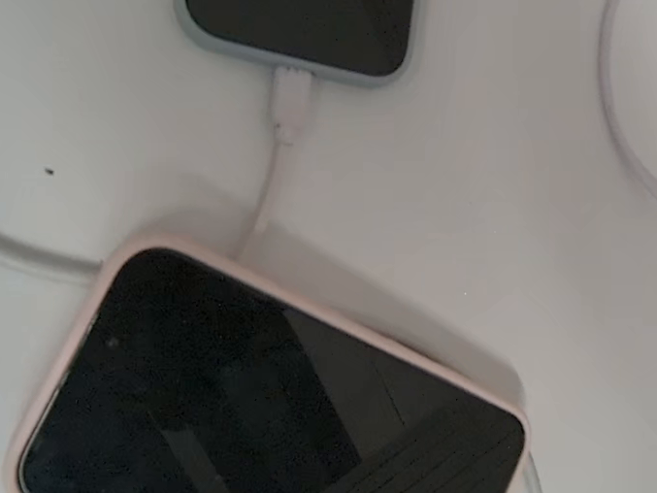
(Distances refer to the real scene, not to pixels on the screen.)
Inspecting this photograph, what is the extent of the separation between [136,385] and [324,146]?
0.086 m

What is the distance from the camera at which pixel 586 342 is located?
0.821 ft

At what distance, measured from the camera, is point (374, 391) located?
214 mm

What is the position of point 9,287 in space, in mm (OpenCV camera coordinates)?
(-83, 10, 196)

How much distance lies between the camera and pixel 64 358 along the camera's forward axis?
0.635 ft

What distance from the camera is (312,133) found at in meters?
0.215

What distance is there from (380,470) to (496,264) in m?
0.079

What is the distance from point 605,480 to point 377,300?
4.91 inches

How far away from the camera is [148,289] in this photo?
192mm

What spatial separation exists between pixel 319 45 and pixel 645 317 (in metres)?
0.171

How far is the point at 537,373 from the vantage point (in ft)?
0.801

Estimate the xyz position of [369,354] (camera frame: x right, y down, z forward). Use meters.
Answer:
(0.015, 0.032, 0.212)

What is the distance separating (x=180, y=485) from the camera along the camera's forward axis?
20.3 cm

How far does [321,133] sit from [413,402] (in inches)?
3.49

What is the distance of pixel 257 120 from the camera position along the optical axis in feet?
0.689

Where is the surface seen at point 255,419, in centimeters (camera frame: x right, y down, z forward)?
(-1.9, 4.8, 20.5)

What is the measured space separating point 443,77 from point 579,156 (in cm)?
6.6

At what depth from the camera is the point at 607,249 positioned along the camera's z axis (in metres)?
0.250
